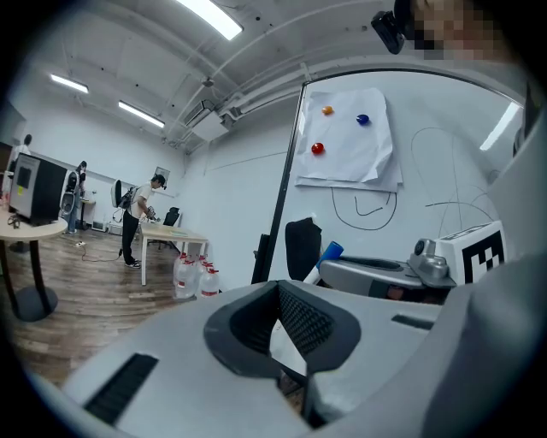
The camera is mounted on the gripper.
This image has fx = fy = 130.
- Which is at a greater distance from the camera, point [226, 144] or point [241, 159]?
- point [226, 144]
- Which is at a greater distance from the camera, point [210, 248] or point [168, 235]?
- point [210, 248]
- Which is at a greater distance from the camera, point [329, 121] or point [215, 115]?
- point [215, 115]
